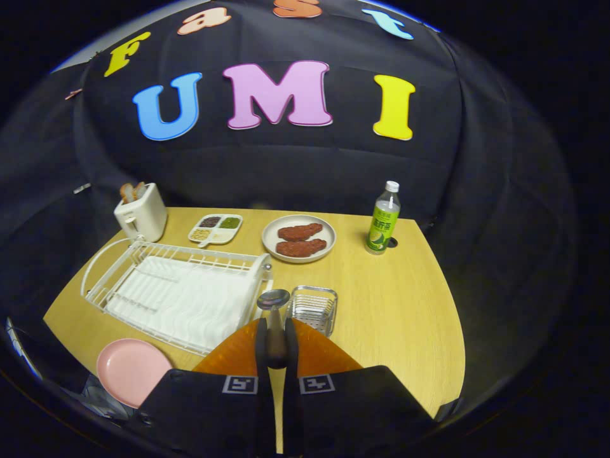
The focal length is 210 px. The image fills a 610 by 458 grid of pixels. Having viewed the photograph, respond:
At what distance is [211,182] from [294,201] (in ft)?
1.115

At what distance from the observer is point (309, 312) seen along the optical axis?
14.48 inches

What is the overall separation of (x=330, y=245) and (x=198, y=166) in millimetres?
597

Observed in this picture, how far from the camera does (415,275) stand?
46.2 centimetres

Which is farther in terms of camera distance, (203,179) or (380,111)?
(203,179)

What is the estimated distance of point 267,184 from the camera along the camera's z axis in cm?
75.4

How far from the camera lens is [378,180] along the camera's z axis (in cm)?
73.8

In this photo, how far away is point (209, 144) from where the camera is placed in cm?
64.3

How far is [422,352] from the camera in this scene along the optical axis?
0.282 m

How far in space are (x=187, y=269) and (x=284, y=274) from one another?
24.1 centimetres

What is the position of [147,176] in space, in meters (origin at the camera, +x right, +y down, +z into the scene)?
(-0.701, -0.287, 0.716)

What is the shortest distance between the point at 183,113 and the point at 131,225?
492mm

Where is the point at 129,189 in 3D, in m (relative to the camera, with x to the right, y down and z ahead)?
(-0.557, -0.157, 0.488)

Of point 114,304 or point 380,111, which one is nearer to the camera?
point 114,304

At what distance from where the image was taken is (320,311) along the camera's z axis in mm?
368

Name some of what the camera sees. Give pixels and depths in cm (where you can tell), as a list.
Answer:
- pale round dish (300,238): 56.6 cm
- green-labelled bottle (383,219): 46.7 cm
- white toaster (142,211): 46.8 cm
- wooden table (394,305): 39.0 cm
- small wire basket (314,310)
- white divided tray (215,229): 59.7 cm

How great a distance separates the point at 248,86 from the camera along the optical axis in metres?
0.510

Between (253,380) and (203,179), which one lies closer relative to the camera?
(253,380)
